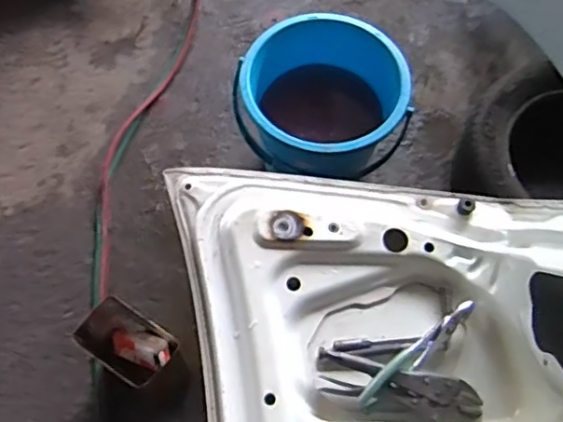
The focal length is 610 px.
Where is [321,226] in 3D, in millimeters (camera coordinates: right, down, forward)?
(55, 22, 847)

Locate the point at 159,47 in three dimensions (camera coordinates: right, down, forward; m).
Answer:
(-0.347, -0.466, 1.705)

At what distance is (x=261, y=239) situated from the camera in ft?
2.73

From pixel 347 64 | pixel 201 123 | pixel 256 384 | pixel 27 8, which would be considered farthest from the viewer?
pixel 27 8

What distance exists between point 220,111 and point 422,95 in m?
0.55

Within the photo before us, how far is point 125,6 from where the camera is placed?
5.672 ft

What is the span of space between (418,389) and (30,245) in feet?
3.26

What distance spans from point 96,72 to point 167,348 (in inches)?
32.64

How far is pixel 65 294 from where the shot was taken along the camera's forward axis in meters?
1.36

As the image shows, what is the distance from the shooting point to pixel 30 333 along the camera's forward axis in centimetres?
132.0

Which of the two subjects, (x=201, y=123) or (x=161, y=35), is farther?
(x=161, y=35)

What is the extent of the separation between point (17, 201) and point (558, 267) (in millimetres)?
1216

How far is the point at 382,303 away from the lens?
84.2 cm

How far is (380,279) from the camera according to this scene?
2.766 feet

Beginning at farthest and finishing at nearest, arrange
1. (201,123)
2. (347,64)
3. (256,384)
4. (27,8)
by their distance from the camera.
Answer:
(27,8), (201,123), (347,64), (256,384)

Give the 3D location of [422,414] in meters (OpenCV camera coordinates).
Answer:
(0.176, 0.254, 0.776)

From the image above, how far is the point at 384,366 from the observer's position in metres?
0.76

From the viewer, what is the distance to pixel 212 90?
1599mm

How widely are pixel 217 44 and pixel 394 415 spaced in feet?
3.96

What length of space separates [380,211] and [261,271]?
7.64 inches

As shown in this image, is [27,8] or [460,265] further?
[27,8]

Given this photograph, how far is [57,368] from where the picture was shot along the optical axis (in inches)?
50.94
